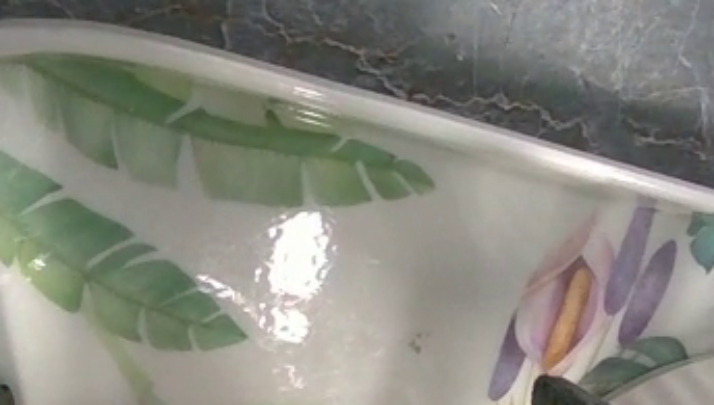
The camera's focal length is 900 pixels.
<question>Depth reading at pixel (x=524, y=138) in meters?</question>
<answer>0.148 m.</answer>
<question>Which is closer: pixel (x=580, y=403), pixel (x=627, y=217)?</question>
<answer>Pixel (x=580, y=403).</answer>
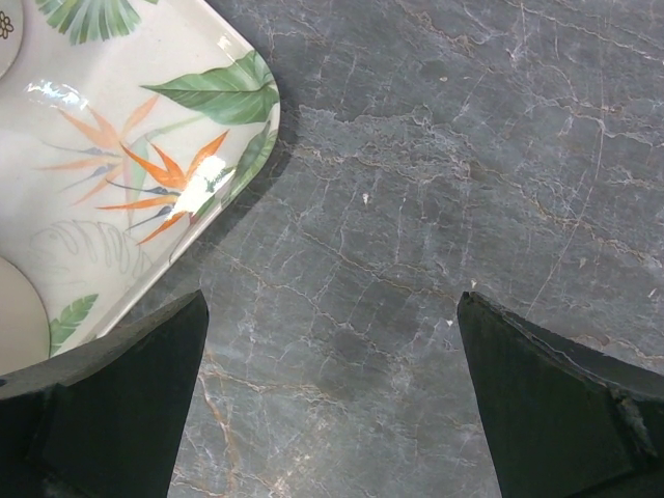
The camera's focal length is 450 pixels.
<question>Depth reading at pixel (x=65, y=239) in meters?</question>
<answer>0.243 m.</answer>
